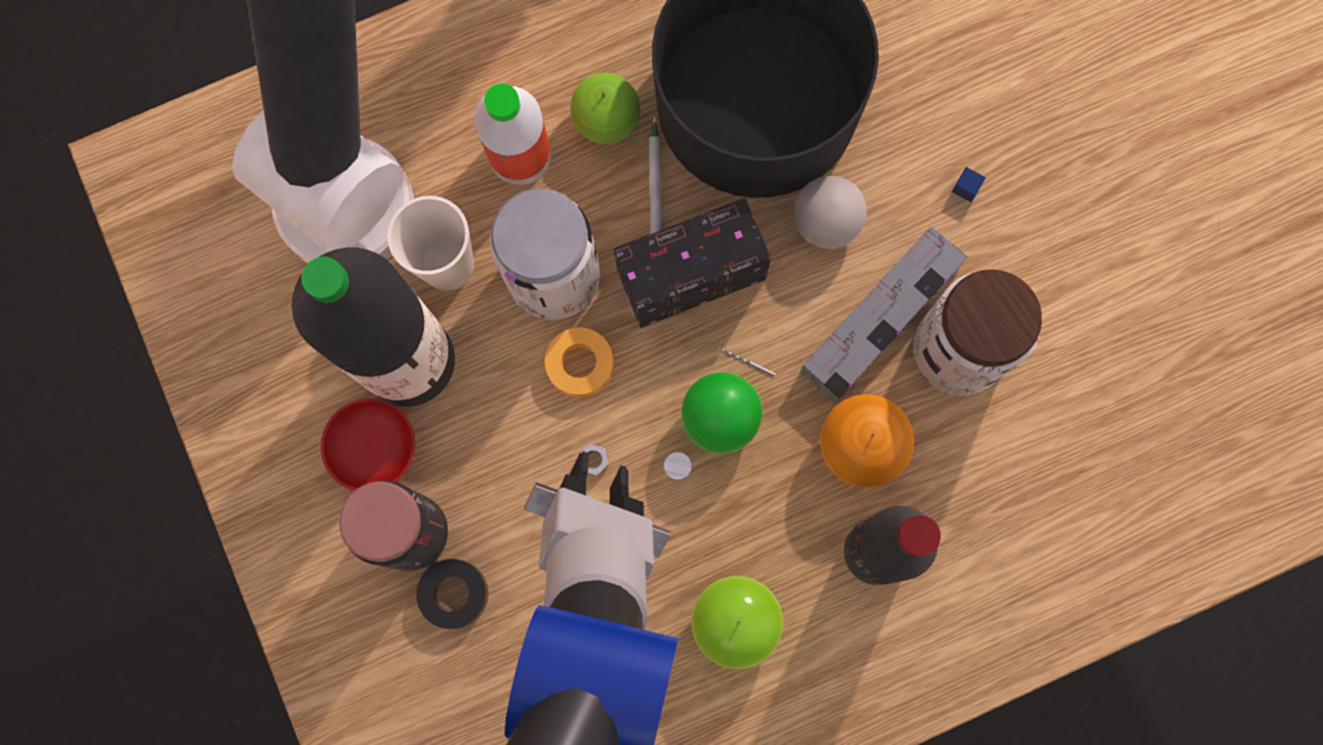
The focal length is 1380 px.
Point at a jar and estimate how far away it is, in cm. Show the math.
Position in the image: (977, 332)
Endpoints: (945, 291), (1007, 372)
Span in pixels = √((1007 − 945)² + (372 − 291)²) = 102 px
Physical span ≈ 8.4 cm
Depth = focal length × physical span ÷ span in pixels = 1380 × 8.4 ÷ 102 = 113.6 cm
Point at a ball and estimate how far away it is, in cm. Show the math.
Position in the image: (830, 212)
Endpoints: (794, 212), (866, 212)
Span in pixels = 866 − 794 = 72 px
Physical span ≈ 6.5 cm
Depth = focal length × physical span ÷ span in pixels = 1380 × 6.5 ÷ 72 = 124.6 cm
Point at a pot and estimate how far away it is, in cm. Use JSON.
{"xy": [762, 88], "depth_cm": 132.2}
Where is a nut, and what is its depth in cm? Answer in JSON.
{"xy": [604, 461], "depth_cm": 124.9}
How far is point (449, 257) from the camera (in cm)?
129.6
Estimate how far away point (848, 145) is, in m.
1.31
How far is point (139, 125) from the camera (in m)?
1.33
